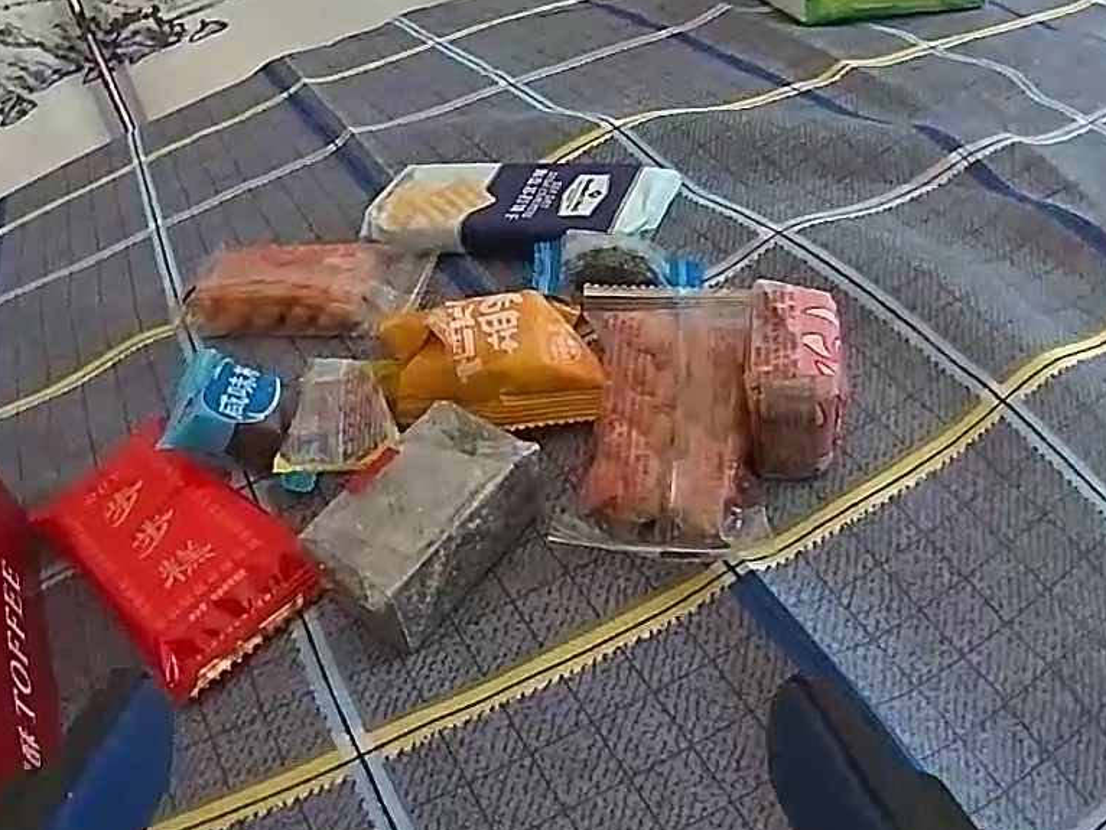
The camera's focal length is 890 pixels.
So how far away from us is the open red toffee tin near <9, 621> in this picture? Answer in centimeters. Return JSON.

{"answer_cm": 23.4}

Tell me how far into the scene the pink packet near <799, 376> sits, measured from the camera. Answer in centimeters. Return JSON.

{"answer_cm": 22.2}

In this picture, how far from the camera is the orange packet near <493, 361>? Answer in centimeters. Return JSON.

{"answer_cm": 26.0}

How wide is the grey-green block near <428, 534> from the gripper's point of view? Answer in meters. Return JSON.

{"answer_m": 0.039}

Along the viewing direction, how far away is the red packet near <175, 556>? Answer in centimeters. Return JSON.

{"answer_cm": 25.4}

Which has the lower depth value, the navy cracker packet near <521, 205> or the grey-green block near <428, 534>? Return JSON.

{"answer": "grey-green block"}

